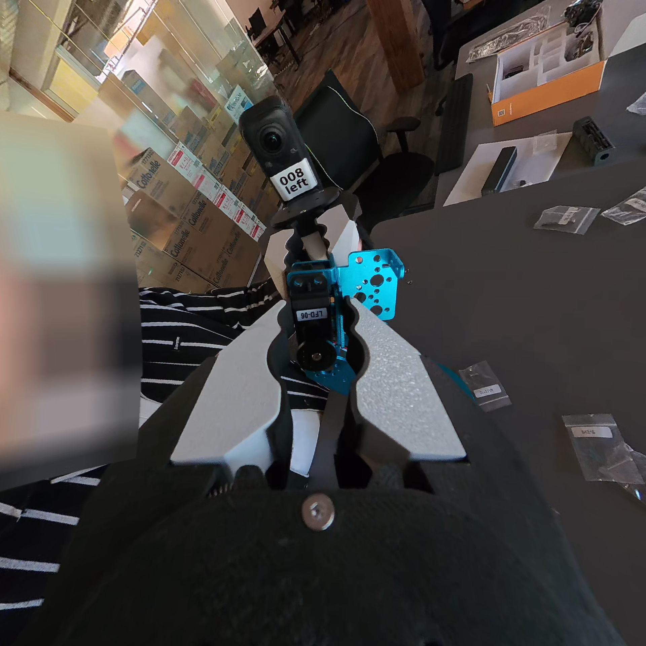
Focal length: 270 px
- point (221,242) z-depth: 267.5 cm.
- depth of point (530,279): 38.6 cm.
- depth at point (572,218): 38.9 cm.
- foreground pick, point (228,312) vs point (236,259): Point (228,312).
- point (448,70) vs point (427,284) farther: Point (448,70).
